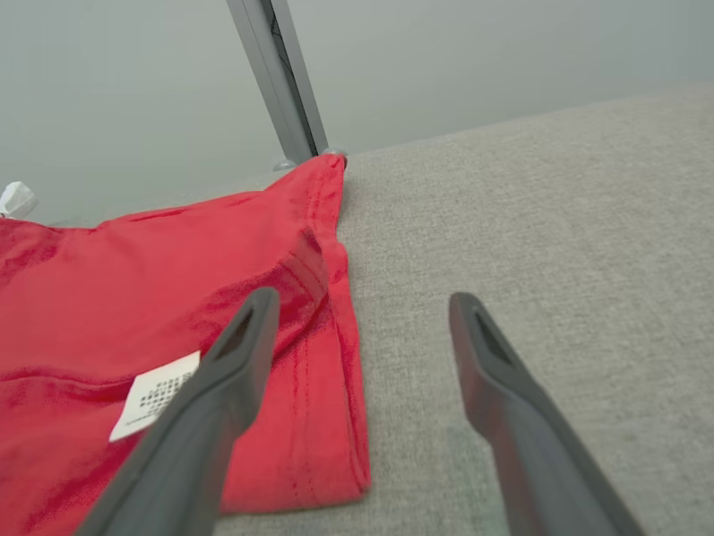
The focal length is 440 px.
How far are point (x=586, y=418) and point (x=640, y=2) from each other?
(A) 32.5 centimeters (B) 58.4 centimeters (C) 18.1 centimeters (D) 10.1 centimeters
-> (B)
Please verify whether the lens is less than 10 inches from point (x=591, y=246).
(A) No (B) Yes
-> (B)
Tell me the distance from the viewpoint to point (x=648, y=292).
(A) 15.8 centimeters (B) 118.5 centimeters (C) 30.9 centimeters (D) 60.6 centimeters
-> (A)
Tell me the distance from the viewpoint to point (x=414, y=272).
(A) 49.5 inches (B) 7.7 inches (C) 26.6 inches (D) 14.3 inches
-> (B)
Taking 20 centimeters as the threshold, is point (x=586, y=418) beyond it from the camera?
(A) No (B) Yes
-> (A)
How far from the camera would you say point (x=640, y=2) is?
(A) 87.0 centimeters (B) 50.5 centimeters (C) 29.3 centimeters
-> (B)
